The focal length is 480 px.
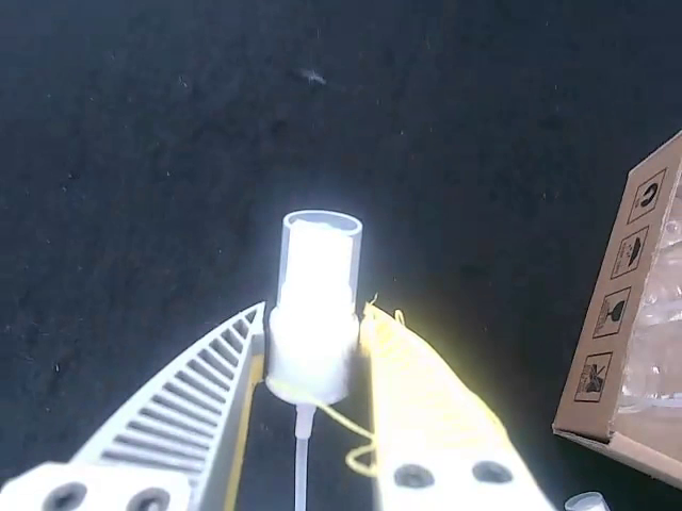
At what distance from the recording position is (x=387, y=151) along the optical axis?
0.936 ft

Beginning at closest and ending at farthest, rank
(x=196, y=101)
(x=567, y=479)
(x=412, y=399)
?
(x=412, y=399), (x=567, y=479), (x=196, y=101)

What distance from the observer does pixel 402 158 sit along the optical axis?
28.4 cm

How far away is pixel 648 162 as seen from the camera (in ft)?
0.847

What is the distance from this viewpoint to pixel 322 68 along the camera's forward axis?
30.4 cm

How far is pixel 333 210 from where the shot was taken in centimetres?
27.4

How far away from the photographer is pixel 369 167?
282mm

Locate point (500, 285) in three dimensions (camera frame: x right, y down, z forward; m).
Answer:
(0.091, 0.019, 0.259)

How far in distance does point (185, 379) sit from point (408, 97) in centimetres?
24.4

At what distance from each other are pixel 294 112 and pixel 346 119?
0.105 ft

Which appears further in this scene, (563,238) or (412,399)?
(563,238)

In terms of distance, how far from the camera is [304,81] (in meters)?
0.302

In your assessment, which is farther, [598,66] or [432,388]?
[598,66]

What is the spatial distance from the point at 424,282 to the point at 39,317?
0.669 feet

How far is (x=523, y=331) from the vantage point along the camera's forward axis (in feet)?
0.823

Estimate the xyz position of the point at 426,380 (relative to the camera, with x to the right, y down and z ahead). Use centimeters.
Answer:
(2.0, 2.7, 10.0)

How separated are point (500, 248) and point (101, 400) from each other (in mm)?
220

